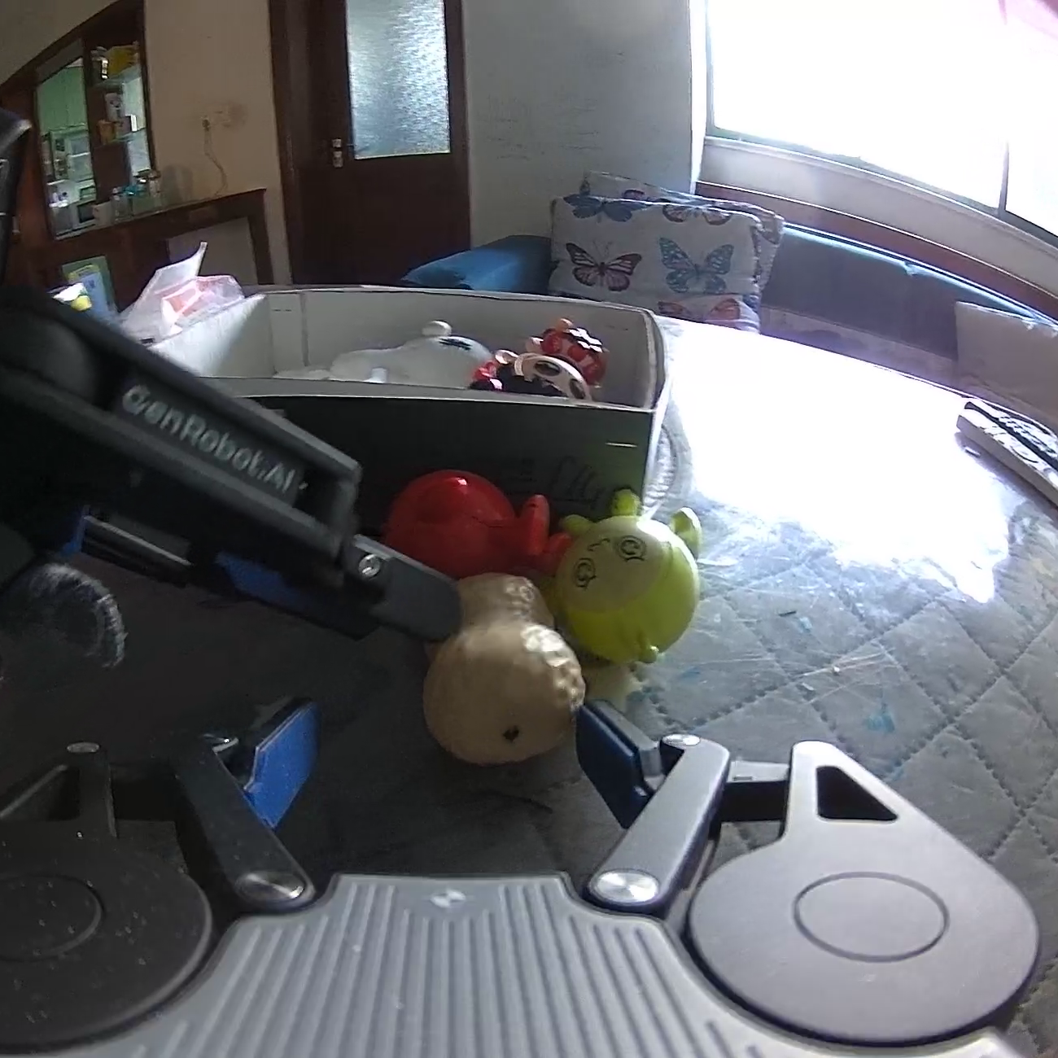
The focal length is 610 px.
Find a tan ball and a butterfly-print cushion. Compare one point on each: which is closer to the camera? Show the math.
Tan ball: pixel (504, 684), depth ≈ 13.7 cm
Butterfly-print cushion: pixel (667, 259), depth ≈ 140.1 cm
Comparison: 13.7 < 140.1
Closer: tan ball
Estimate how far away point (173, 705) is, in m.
0.198
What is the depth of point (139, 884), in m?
0.052
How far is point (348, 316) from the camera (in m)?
0.402
